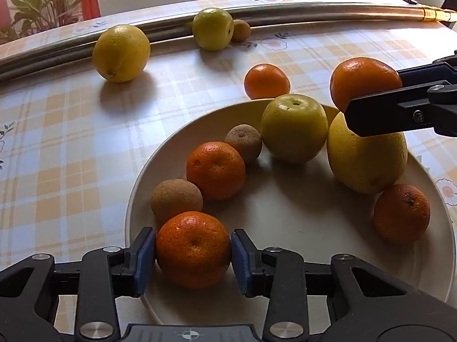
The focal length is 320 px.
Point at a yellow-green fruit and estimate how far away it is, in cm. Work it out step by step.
Pixel: (294, 127)
Edges: (281, 160), (307, 95)
Size in the image = √((307 - 281)² + (160 - 95)²) = 70 px
Actual size ≈ 4.6 cm
Distance = focal length · actual size / size in the image = 320 · 4.6 / 70 = 21.0 cm
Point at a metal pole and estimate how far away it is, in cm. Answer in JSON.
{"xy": [284, 13], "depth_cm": 37.2}
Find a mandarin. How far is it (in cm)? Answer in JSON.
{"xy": [193, 249], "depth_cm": 13.6}
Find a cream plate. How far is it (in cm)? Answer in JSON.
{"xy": [305, 226], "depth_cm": 18.7}
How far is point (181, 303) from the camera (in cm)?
15.5
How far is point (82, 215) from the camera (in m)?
0.205
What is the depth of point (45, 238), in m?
0.193
